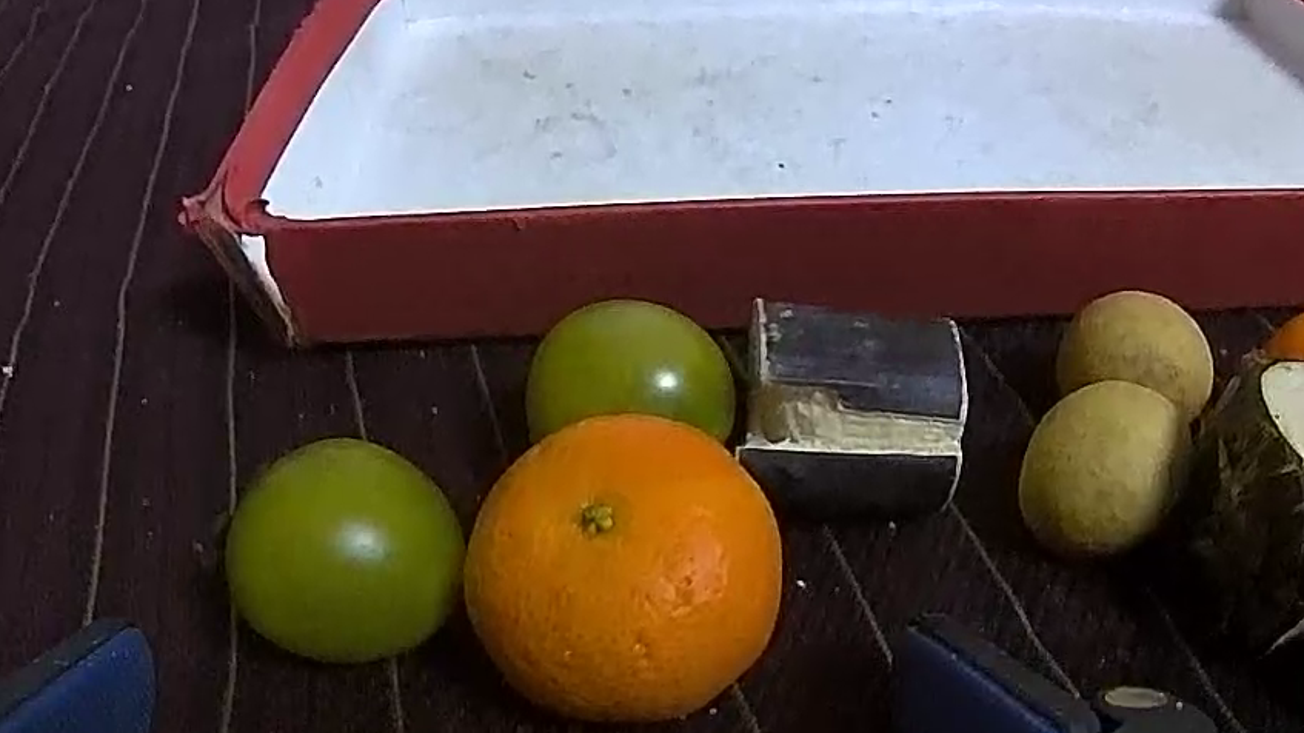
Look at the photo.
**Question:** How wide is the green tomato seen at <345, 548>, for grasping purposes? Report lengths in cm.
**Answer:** The green tomato seen at <345, 548>: about 3.3 cm.

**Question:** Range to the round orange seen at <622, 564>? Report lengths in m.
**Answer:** Its depth is about 0.140 m.

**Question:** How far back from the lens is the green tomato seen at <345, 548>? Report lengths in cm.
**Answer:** Maybe 15.3 cm.

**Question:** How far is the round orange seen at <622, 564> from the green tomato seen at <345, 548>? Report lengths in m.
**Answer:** Approximately 0.039 m.

